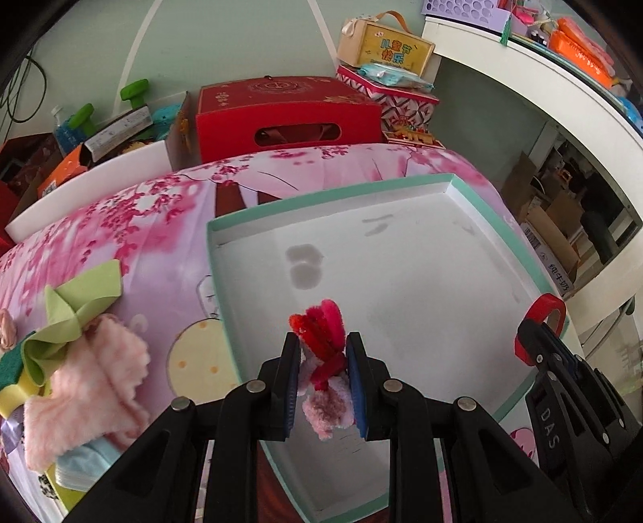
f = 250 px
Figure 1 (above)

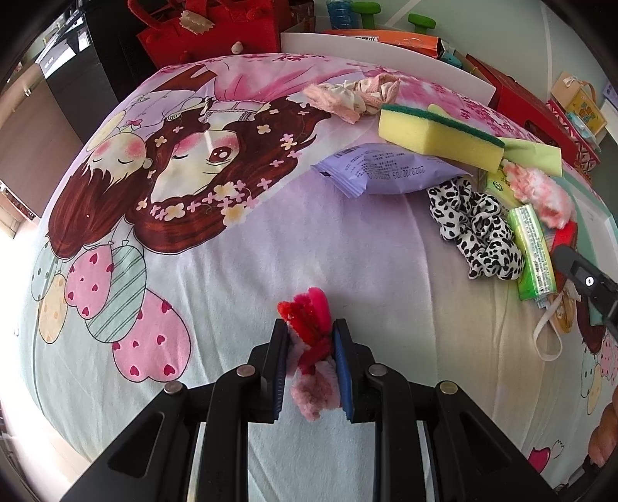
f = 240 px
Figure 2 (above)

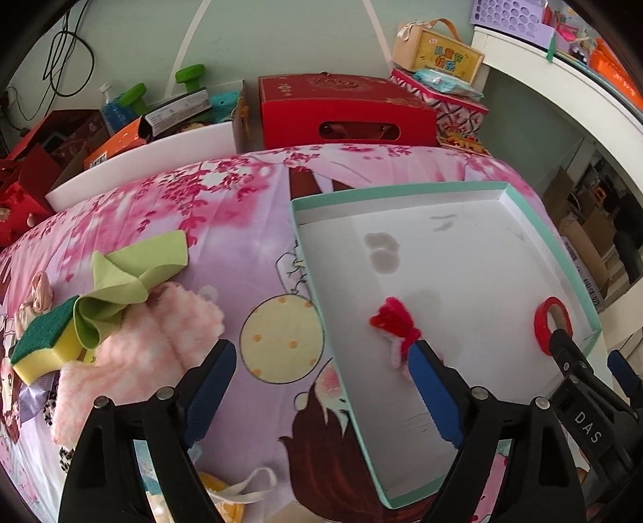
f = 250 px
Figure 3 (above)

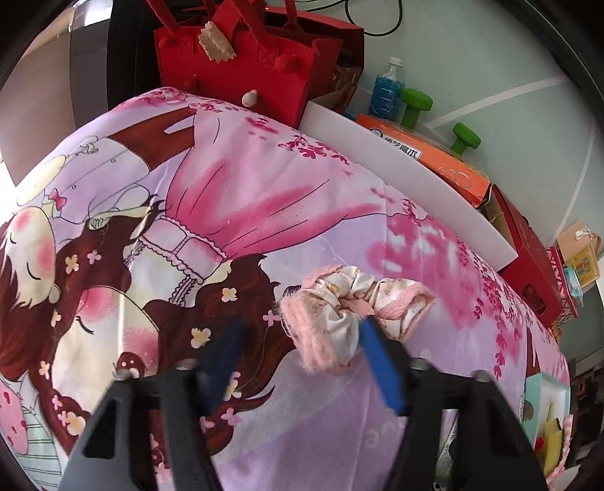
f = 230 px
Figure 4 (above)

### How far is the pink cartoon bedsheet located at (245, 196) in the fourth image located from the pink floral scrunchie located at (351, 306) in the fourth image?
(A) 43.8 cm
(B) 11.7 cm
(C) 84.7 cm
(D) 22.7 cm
B

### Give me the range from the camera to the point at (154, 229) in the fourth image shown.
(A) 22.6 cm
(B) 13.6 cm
B

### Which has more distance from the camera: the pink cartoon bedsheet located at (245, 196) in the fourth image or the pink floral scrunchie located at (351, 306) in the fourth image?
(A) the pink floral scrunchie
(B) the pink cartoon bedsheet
B

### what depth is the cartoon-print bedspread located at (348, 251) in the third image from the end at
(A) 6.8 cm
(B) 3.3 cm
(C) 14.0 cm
C

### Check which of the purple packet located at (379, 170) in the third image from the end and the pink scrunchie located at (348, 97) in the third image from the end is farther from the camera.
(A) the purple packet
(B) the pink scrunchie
B

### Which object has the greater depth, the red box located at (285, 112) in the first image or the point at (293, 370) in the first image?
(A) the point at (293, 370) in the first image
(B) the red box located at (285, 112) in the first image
B

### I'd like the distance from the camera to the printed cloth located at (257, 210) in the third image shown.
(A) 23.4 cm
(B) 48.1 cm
A

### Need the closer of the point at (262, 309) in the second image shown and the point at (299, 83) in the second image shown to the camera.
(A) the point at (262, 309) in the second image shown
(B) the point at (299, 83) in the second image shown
A

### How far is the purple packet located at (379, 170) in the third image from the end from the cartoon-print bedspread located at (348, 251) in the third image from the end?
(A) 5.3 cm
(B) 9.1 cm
A

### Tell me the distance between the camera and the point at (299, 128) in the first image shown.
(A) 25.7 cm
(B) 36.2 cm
B

